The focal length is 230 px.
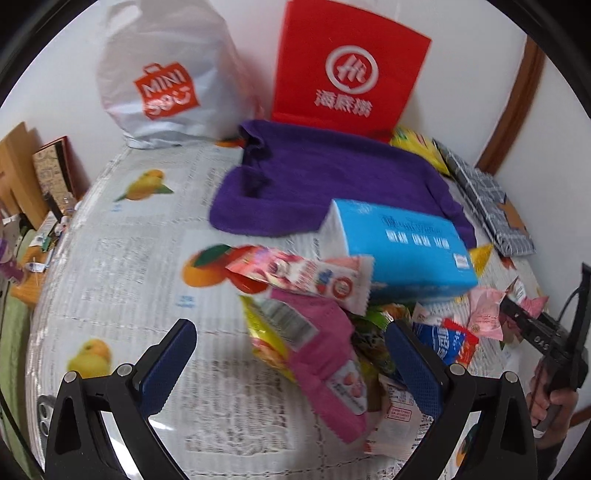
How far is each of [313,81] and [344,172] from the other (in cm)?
15.8

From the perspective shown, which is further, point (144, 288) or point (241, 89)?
point (241, 89)

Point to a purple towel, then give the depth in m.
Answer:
(332,185), 0.294 m

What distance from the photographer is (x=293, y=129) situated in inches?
12.89

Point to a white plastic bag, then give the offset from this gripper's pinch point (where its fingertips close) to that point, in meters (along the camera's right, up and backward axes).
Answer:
(166, 85), offset (-0.178, 0.279, -0.087)

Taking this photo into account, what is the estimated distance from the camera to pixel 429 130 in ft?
1.478

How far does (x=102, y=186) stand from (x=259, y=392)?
0.342 m

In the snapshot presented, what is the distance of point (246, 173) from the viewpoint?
23.0 cm

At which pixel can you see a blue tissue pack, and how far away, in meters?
[403,251], 0.168 meters

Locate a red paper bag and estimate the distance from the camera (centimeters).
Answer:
(347,85), 27.7 centimeters

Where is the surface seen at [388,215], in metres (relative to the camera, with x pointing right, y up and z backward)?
(0.087, 0.036, -0.188)

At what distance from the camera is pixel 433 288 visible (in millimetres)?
167

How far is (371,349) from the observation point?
0.153m

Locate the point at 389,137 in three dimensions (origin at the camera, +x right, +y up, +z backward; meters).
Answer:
(0.184, 0.224, -0.357)

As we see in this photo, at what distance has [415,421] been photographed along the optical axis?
0.383 feet

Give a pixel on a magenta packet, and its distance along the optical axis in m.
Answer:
(325, 362), 0.106 m

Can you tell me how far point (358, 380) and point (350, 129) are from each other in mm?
382

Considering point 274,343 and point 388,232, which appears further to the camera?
point 388,232

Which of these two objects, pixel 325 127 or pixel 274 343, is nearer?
pixel 274 343

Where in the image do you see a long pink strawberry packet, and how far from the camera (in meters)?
[303,273], 0.157 meters

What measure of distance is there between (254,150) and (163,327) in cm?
23.7

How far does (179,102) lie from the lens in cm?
24.1

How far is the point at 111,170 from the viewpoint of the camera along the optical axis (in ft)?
0.853
